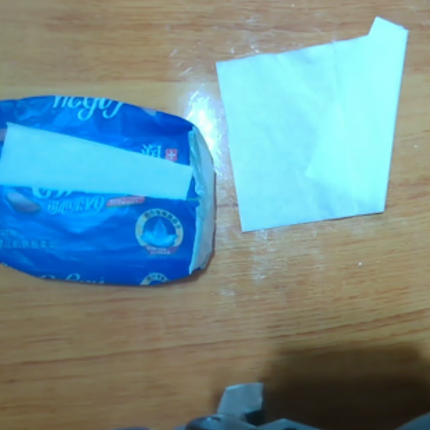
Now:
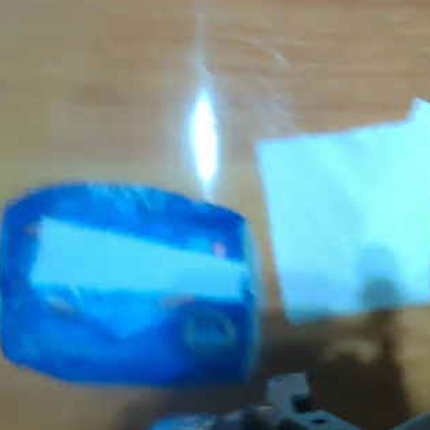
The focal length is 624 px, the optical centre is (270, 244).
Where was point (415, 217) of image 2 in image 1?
[369, 131]
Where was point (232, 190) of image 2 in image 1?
[195, 107]
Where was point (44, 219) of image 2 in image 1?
[9, 125]
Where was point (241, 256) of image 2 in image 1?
[189, 160]
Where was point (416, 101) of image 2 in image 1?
[377, 20]
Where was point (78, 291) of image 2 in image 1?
[36, 188]
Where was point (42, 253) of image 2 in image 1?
[5, 155]
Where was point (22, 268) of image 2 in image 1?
out of view
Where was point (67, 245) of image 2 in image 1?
[28, 148]
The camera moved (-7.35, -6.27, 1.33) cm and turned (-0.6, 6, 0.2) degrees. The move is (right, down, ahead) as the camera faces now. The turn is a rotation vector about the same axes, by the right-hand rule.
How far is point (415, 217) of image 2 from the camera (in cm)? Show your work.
Same point in image 1: (369, 131)
Lens distortion: small
With the camera's turn undone = (369, 131) rotated by (0.6, -6, -0.2) degrees = (303, 125)
Shift in x = 303 − 415 = -112 px
Pixels from centre = 303 − 270 = 33 px
Depth = (focal length × move right − pixels from centre × move ahead) / shift = (624 × (-7.35) − 33 × 1.33) / (-112) = (-4586.4 − 43.89) / (-112) = -4630.29 / (-112) = 41.3 cm
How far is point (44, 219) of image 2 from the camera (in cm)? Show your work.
Same point in image 1: (9, 125)
Lens distortion: small
With the camera's turn undone = (9, 125) rotated by (0.6, -6, -0.2) degrees = (-73, 113)
Shift in x = -73 − 44 = -117 px
Pixels from centre = -73 − 270 = -343 px
Depth = (focal length × move right − pixels from centre × move ahead) / shift = (624 × (-7.35) − (-343) × 1.33) / (-117) = (-4586.4 − (-456.19)) / (-117) = -4130.21 / (-117) = 35.3 cm
